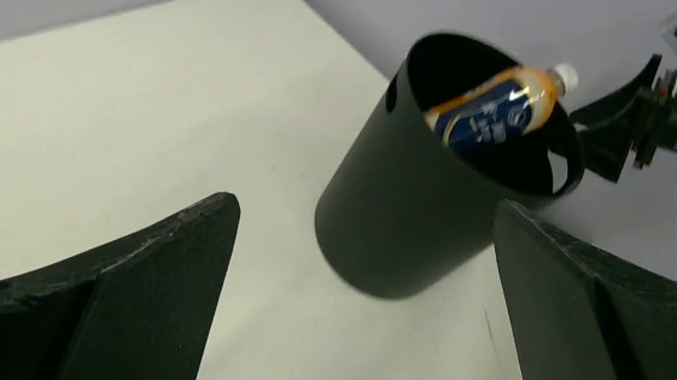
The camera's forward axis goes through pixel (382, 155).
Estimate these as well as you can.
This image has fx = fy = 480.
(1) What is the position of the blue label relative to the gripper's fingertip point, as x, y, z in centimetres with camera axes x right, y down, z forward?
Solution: (11.5, -5.4, 29.4)
